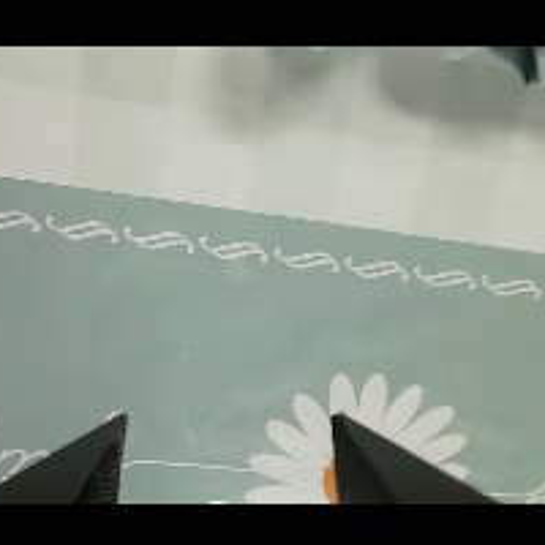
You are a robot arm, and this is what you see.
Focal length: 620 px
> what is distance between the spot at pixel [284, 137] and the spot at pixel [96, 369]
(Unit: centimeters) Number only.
14.4
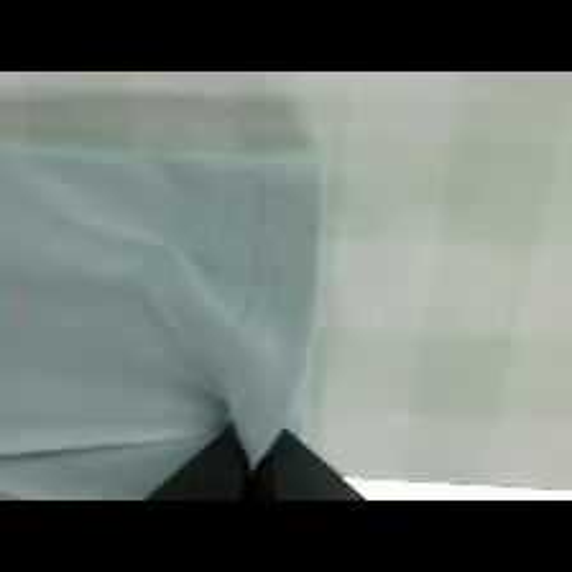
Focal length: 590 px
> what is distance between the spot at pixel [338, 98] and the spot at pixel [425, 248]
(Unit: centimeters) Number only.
7.3
